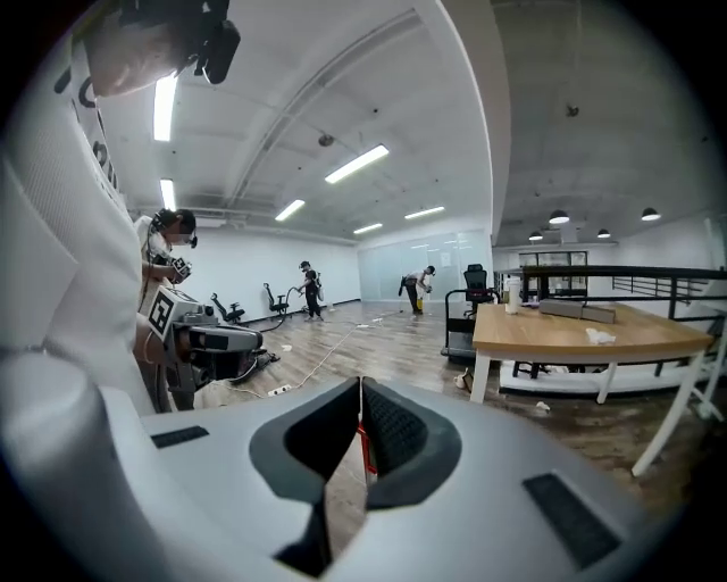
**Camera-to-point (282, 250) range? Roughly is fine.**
I'd estimate 4.8 m.

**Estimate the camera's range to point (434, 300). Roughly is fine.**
About 5.4 m from the camera.

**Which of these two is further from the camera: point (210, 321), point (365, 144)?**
Farther: point (365, 144)

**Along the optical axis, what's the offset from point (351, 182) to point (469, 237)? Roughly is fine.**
About 0.8 m further away.

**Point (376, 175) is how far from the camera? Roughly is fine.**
Maybe 3.7 m.

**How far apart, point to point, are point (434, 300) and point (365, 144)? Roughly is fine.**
approx 4.7 m

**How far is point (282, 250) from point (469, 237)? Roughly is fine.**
Somewhere around 5.7 m.

